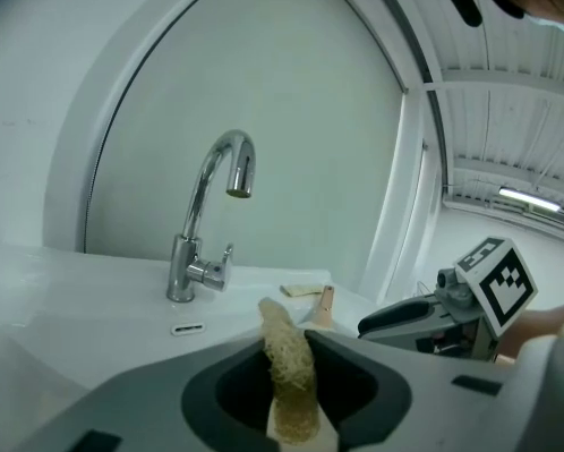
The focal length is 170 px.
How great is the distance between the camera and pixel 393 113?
3.734ft

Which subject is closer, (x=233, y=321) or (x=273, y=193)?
(x=233, y=321)

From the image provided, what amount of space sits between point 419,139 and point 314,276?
5.032ft

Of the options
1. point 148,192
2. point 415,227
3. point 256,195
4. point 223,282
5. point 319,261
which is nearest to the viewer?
point 223,282

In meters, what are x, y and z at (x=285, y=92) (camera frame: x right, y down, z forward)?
(0.009, -0.460, 0.519)

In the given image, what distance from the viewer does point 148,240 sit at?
1.138 ft

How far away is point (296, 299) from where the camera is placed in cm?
41.7

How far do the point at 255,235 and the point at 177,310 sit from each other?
350 millimetres

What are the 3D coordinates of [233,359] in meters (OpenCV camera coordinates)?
(-0.022, 0.059, 0.062)

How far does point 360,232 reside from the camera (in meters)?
1.050

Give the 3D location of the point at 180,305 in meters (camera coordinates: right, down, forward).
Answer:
(-0.164, 0.123, 0.235)

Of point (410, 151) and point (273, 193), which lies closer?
point (273, 193)

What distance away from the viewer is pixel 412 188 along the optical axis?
1154 mm

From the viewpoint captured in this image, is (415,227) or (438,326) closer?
(438,326)

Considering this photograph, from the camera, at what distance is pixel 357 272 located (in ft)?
3.757

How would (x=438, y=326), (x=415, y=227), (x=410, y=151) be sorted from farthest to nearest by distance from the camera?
(x=415, y=227)
(x=410, y=151)
(x=438, y=326)

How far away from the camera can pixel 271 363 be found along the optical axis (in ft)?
0.270

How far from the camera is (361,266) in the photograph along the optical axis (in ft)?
3.874

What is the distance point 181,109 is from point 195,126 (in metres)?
0.054

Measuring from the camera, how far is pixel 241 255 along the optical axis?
0.527 m

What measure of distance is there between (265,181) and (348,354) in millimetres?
523

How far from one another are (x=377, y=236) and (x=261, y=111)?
3.941ft

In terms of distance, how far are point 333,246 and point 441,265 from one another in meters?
3.189
